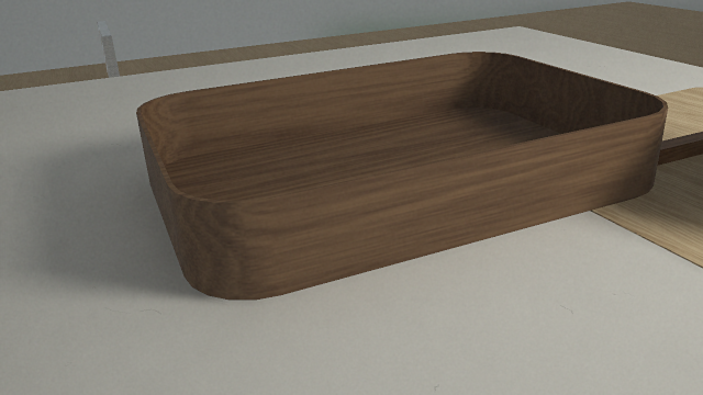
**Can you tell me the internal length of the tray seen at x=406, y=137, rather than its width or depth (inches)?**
around 14.7 in

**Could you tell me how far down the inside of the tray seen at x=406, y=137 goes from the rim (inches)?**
around 2.4 in

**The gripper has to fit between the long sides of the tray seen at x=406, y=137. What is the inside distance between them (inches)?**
around 10.0 in

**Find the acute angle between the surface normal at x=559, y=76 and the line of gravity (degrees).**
around 89°

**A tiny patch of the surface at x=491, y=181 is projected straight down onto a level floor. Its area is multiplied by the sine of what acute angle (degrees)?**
around 0°

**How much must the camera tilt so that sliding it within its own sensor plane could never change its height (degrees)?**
around 65°

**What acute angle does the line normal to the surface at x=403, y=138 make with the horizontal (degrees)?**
around 90°

